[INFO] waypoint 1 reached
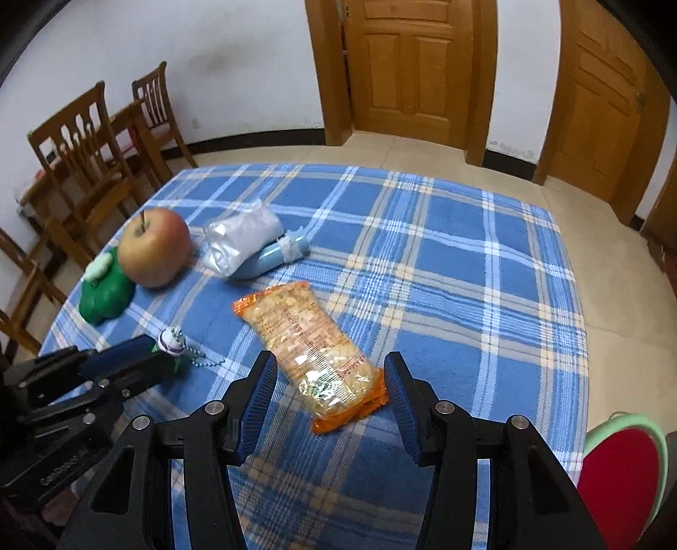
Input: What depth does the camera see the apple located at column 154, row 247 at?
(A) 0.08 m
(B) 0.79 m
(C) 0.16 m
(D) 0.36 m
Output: (C)
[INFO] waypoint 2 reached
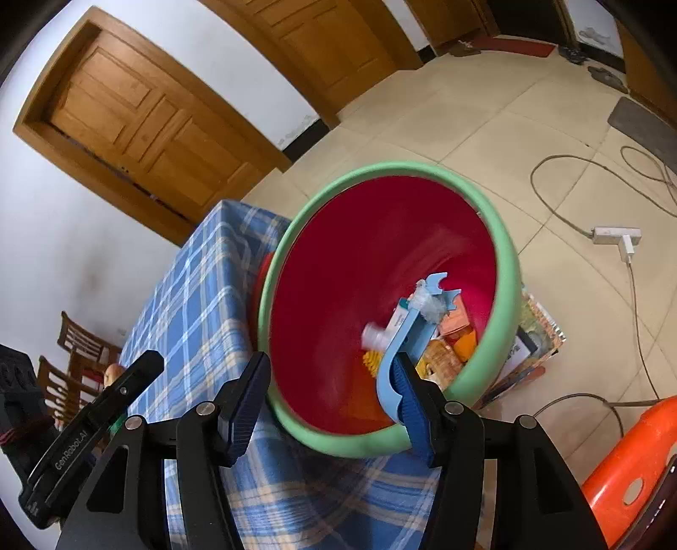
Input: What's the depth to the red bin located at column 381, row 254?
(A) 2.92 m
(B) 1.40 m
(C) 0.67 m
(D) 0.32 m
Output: (D)
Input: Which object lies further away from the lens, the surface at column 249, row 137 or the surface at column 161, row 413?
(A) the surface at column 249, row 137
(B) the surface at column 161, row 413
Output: (A)
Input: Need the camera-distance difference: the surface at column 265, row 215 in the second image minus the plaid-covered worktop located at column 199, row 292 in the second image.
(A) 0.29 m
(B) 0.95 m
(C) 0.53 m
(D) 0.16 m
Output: (D)
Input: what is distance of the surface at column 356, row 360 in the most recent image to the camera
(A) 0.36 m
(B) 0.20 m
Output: (A)
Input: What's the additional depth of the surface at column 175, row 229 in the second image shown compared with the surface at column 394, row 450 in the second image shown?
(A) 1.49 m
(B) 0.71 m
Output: (A)
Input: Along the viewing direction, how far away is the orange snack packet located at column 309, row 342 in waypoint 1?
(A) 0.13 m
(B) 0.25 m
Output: (A)
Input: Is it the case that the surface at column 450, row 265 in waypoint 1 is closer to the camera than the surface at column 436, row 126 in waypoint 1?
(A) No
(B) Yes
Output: (B)
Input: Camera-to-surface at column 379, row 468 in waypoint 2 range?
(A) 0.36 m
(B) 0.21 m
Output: (B)
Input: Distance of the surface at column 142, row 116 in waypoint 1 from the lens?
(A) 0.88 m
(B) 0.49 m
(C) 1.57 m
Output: (A)
